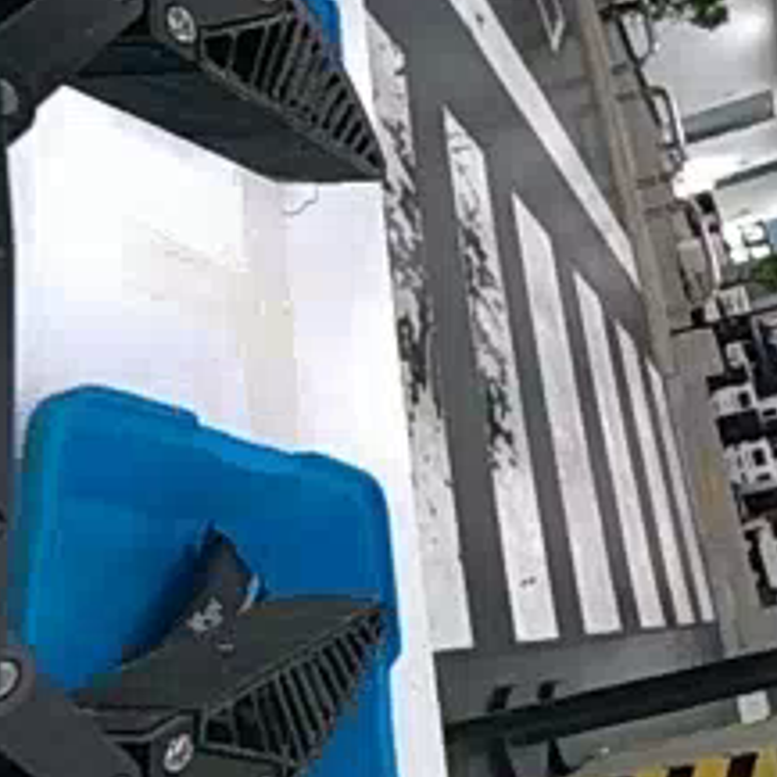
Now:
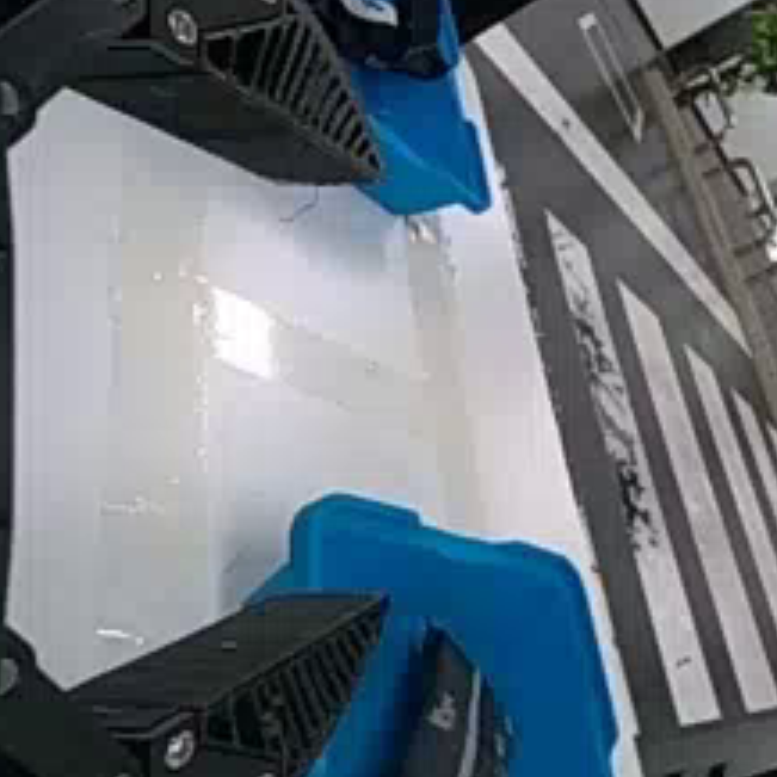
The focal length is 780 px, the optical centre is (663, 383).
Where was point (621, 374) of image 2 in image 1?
[502, 290]
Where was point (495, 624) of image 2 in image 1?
[285, 533]
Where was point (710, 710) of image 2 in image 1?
[548, 630]
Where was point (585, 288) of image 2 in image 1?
[476, 195]
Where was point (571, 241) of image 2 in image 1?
[467, 144]
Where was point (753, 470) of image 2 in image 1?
[626, 403]
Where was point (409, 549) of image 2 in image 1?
[181, 450]
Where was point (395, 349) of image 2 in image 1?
[211, 235]
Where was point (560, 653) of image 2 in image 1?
[349, 568]
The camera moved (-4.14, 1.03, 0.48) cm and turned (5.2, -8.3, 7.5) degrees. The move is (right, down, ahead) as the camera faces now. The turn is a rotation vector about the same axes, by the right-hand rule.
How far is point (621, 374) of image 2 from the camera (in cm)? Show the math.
Same point in image 1: (502, 290)
Lens distortion: small
Without the rotation = (502, 290) rotated by (-5.2, 8.3, -7.5) degrees = (612, 376)
Disparity in x = 612 - 621 = -9 px, too small to triangulate
Depth by eye ≈ 350.4 cm
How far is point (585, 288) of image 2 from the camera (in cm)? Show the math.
Same point in image 1: (476, 195)
Lens distortion: small
Without the rotation = (476, 195) rotated by (-5.2, 8.3, -7.5) degrees = (577, 290)
Disparity in x = 577 - 585 = -8 px, too small to triangulate
Depth by eye ≈ 350.8 cm
